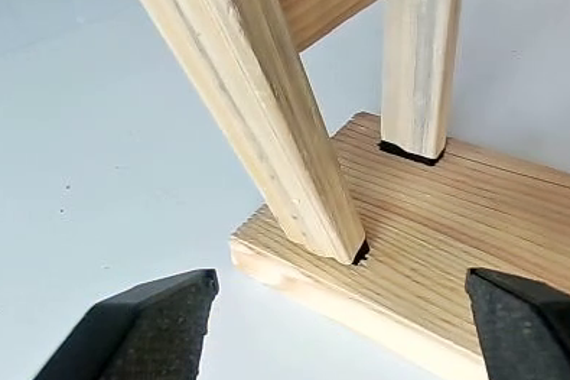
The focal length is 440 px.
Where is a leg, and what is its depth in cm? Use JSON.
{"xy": [422, 9], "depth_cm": 20.6}
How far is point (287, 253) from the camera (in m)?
0.215
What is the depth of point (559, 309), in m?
0.071
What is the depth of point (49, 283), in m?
0.241
